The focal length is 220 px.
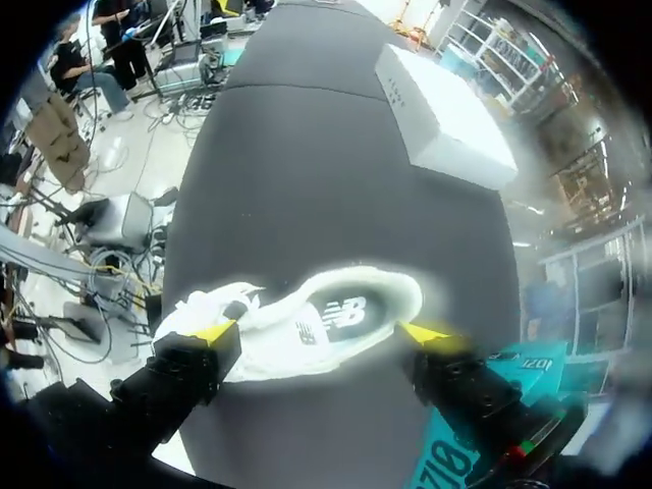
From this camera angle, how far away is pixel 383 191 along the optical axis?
1.071ft

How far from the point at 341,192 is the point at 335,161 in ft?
0.187

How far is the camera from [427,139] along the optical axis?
300mm

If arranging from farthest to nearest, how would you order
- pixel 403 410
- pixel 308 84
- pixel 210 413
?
pixel 308 84, pixel 403 410, pixel 210 413

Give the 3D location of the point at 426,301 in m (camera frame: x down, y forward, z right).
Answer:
(0.082, 0.292, 0.163)

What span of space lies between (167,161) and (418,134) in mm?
1410

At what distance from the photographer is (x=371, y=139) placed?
0.354m

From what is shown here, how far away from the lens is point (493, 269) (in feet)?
1.107

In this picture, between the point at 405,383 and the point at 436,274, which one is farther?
the point at 436,274

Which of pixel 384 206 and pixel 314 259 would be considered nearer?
pixel 314 259

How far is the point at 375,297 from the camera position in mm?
204

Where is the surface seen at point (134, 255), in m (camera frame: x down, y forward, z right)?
(0.039, 0.752, -0.885)

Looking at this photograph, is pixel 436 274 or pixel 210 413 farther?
pixel 436 274

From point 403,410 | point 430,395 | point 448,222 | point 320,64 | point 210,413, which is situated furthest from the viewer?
point 320,64

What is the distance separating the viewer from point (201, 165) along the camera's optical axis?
11.17 inches

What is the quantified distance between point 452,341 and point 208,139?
0.402 metres

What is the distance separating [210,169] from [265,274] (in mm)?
184

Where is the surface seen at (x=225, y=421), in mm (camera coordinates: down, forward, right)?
(235, 198, -126)

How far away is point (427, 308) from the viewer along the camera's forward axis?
28.9 cm

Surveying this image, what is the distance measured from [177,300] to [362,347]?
9.06 inches

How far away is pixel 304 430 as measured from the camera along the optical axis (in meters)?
0.214

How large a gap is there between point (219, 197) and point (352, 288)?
219 mm

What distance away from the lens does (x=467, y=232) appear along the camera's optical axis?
0.343 m
